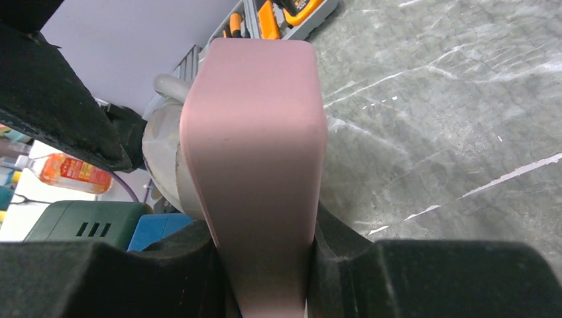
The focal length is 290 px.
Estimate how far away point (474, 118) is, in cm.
20.1
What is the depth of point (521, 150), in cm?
17.6
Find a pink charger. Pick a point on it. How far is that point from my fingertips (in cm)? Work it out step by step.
Where the fingertips would meet: at (275, 193), depth ≈ 14.9 cm
Pink charger: at (254, 127), depth ≈ 5.2 cm
Ahead = object depth - fingertip depth = 5.2 - 14.9 = -9.7 cm
Right of the fingertips ≈ 0.0 cm
Down from the fingertips ≈ -2.4 cm
Straight-line distance = √(ahead² + right² + down²) = √((-9.7)² + 0.0² + (-2.4)²) = 10.0 cm
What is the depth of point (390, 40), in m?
0.275
